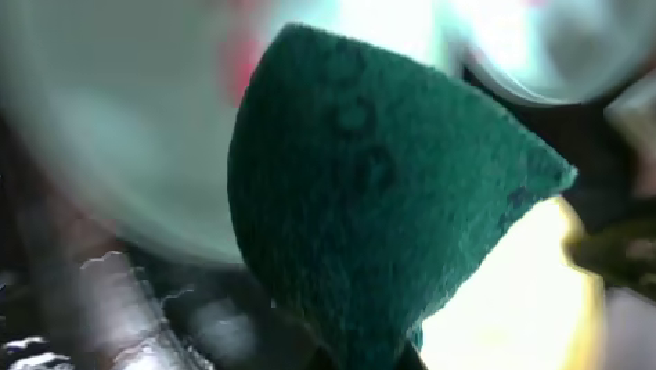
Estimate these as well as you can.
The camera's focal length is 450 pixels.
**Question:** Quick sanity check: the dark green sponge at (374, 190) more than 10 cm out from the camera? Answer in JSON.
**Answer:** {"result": false}

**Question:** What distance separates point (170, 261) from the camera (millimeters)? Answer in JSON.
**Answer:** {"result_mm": 197}

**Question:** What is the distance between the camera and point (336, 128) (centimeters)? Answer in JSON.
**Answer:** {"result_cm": 7.9}

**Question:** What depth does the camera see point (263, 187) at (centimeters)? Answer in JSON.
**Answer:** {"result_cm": 8.6}

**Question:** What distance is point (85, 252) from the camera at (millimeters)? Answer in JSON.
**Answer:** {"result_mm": 179}

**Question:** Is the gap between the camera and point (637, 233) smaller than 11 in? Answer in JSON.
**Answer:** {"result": true}

